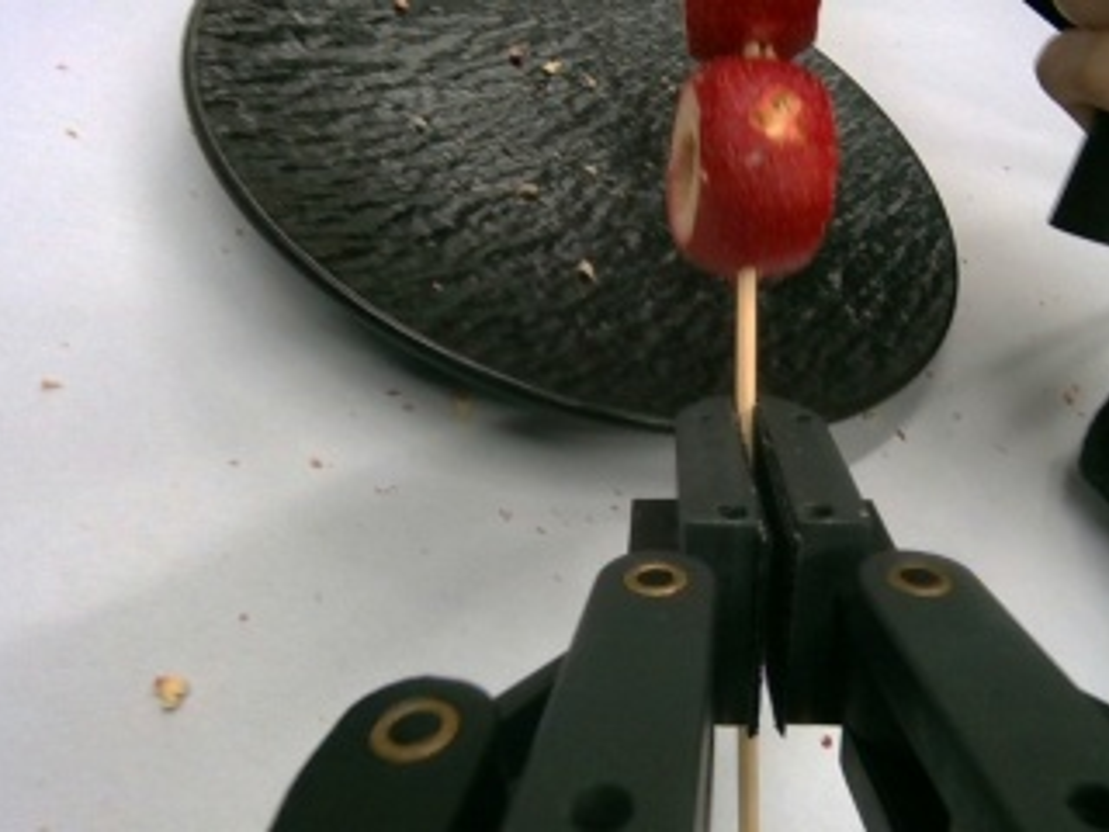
how wide would u say the red fruit slice @ <753, 140> is
Answer in cm. A rough figure will do. Reply in plain English.
=> Maybe 2 cm.
What depth does the camera see the black plate @ <438, 164> at in cm? A rough figure will do. Reply in plain English.
=> The camera is 18 cm from the black plate @ <438, 164>.
Tell me the distance from the viewpoint to the thin wooden skewer @ <743, 407>. Answer in cm. A rough figure will do. Reply in plain English.
=> Approximately 11 cm.
Need depth of the red fruit slice @ <753, 140> from the camera. Answer in cm. A rough figure will do. Reply in plain English.
=> Maybe 9 cm.
